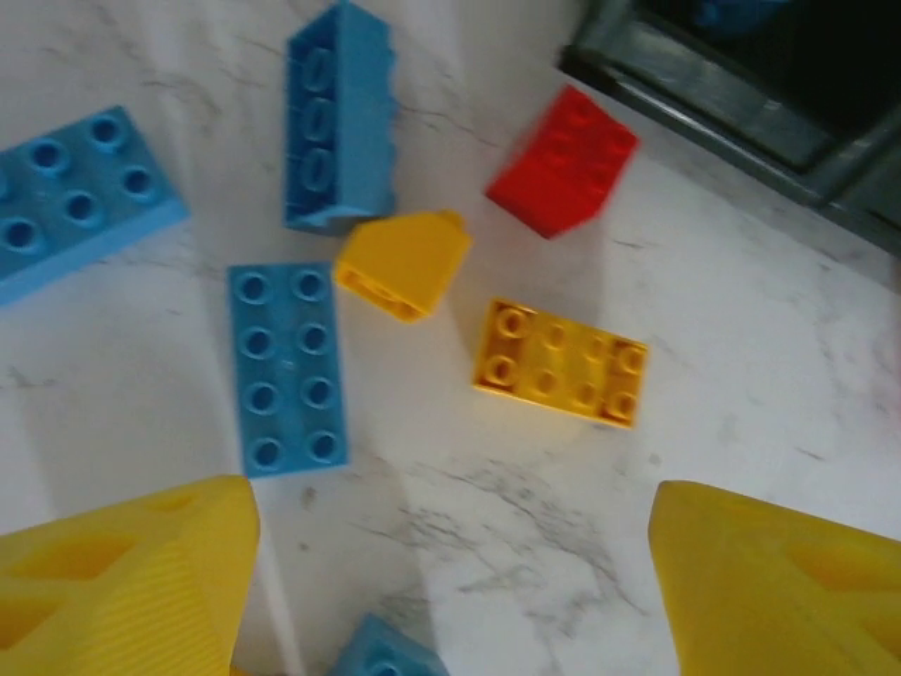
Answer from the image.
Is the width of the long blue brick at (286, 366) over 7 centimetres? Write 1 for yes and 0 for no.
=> 0
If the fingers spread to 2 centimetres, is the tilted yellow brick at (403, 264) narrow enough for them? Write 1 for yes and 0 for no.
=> 0
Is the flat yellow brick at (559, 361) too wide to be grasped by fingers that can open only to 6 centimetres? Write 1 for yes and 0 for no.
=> 0
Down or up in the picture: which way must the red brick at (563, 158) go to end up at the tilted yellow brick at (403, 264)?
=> down
